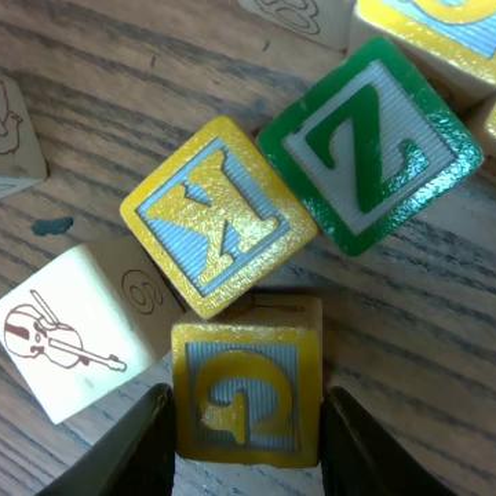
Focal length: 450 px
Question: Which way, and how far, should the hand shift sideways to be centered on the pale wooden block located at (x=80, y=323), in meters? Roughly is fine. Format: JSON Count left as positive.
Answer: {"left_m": 0.04}

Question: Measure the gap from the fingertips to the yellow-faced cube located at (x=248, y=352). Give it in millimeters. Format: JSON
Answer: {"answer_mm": 16}

